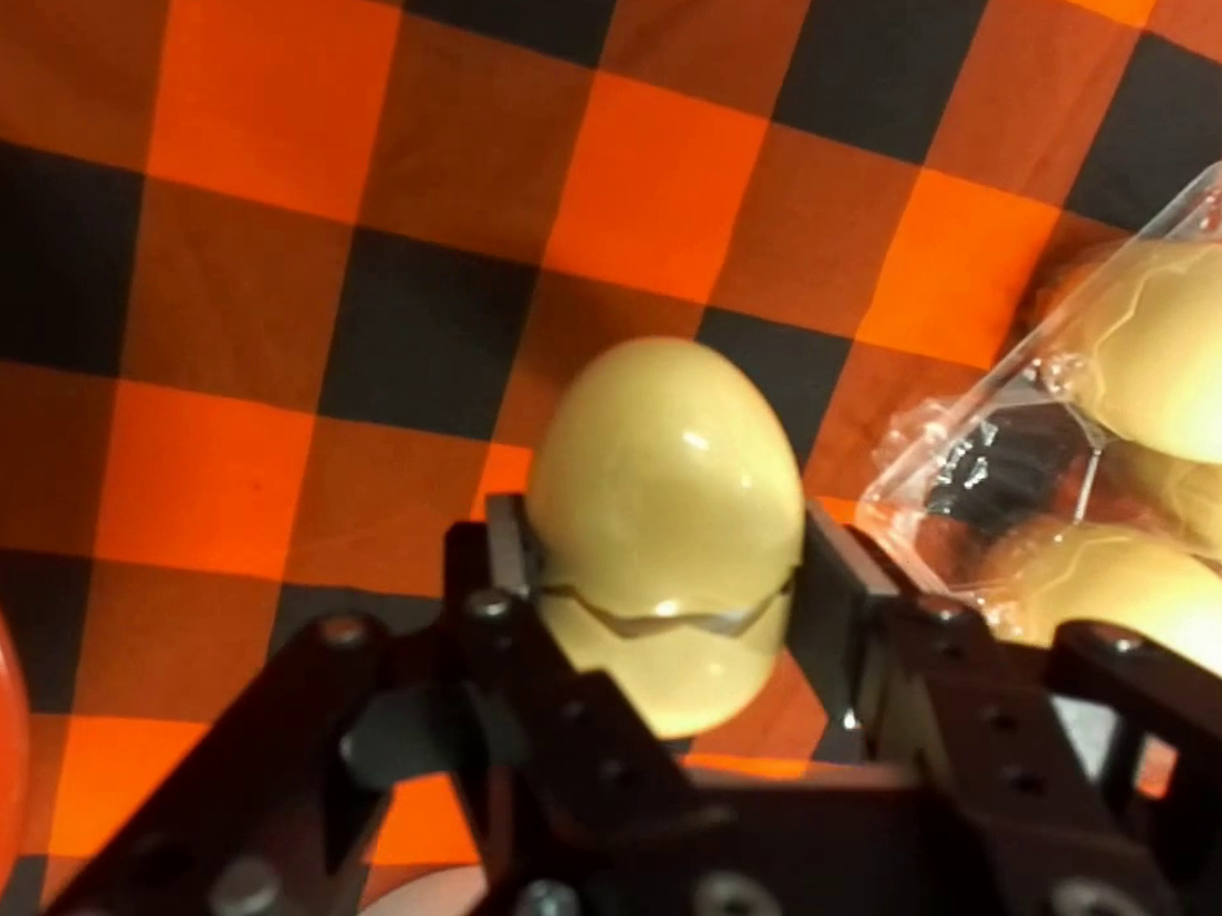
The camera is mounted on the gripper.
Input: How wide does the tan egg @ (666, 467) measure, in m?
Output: Approximately 0.042 m.
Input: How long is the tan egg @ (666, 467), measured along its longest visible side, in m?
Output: I make the tan egg @ (666, 467) about 0.066 m.
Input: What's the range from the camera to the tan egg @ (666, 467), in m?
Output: 0.146 m from the camera.
